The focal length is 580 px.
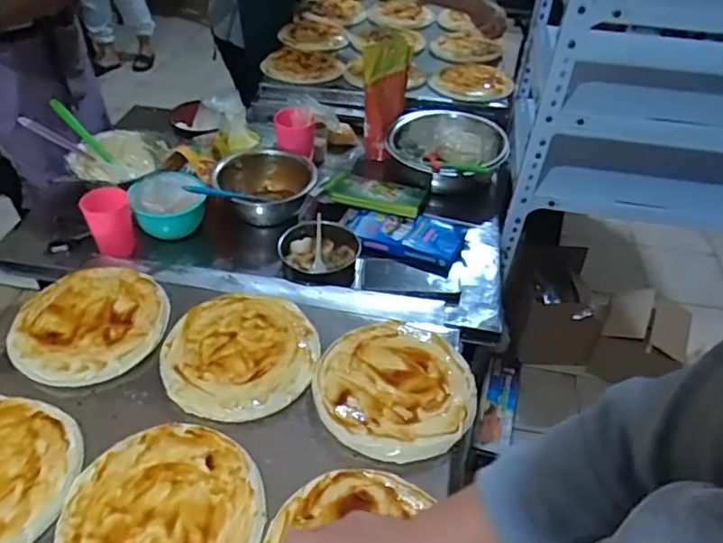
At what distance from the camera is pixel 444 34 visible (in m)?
1.68

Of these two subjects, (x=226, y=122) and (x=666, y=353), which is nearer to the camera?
(x=226, y=122)

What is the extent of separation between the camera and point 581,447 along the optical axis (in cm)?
43.8

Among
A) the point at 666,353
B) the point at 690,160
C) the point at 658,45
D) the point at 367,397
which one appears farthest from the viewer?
the point at 666,353

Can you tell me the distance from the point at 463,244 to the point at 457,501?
25.11 inches

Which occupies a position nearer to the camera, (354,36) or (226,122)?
(226,122)

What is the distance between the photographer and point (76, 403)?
2.362 feet

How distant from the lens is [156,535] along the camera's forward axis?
1.955 ft

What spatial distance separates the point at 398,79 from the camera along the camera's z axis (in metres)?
1.26

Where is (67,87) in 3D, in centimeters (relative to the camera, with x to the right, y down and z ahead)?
(-68.5, -42.9, 135.5)

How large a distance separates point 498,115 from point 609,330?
2.397 feet

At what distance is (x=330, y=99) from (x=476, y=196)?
1.530 ft

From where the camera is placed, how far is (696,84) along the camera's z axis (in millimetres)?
1016

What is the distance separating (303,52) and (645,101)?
0.88 meters

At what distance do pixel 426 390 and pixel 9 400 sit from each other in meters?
0.50

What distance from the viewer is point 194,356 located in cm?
75.8

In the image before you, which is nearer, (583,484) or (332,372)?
(583,484)

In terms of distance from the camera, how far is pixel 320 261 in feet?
3.37

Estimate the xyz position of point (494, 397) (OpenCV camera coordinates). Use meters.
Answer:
(0.359, 0.339, 1.572)

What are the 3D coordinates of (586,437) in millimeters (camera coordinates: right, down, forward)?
(170, 125, 440)

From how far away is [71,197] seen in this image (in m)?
1.10

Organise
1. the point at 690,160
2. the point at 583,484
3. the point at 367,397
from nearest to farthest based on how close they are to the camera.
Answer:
the point at 583,484, the point at 367,397, the point at 690,160

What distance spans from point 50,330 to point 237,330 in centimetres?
24.6
